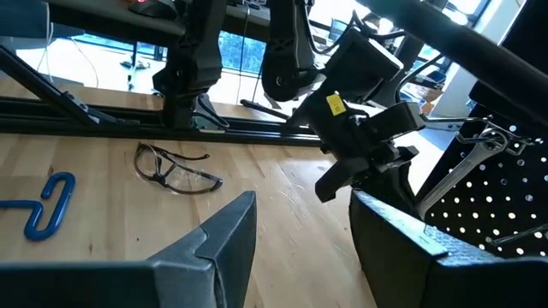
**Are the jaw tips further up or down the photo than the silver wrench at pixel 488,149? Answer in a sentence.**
The jaw tips are further down in the photo.

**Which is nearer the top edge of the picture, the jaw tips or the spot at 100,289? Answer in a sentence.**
The jaw tips are nearer the top of the picture than the spot at 100,289.

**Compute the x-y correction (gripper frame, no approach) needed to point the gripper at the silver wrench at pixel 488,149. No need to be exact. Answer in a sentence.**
To center the silver wrench at pixel 488,149 on the tool axis, the gripper moves 21 cm right and 4 cm down.

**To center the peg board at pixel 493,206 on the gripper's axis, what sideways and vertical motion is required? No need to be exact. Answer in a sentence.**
Move 23 cm right and 10 cm down to align with the peg board at pixel 493,206.

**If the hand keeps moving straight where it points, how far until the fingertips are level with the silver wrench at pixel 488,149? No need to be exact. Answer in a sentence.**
It's 19 cm.

